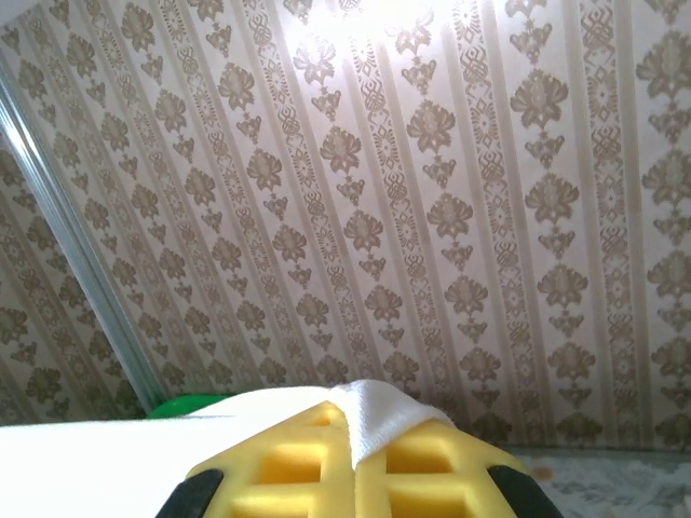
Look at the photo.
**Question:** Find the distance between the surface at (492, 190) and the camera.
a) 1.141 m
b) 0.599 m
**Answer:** b

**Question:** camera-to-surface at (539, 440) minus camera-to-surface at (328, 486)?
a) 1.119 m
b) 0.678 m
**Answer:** b

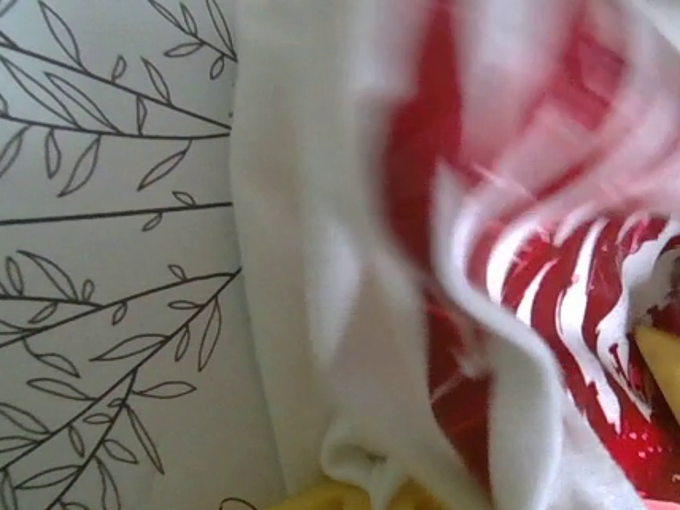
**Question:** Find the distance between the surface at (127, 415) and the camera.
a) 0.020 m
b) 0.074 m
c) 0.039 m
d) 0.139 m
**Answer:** b

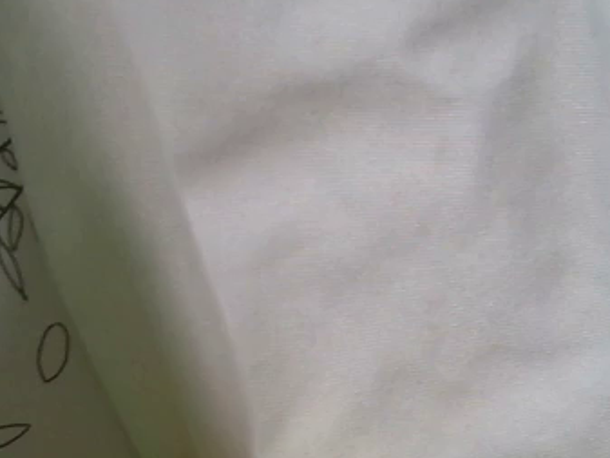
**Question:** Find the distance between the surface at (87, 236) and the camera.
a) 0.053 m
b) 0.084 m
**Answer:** b

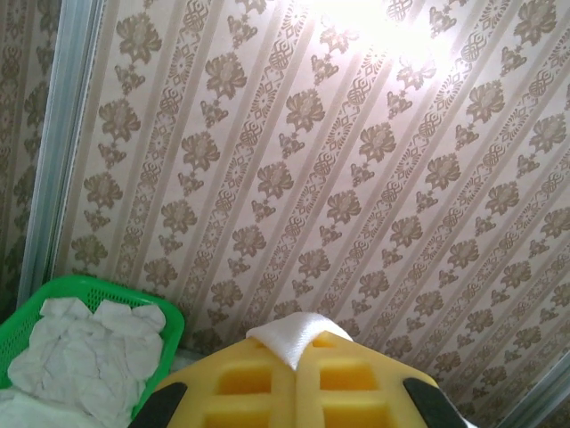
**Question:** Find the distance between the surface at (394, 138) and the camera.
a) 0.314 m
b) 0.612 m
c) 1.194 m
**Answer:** b

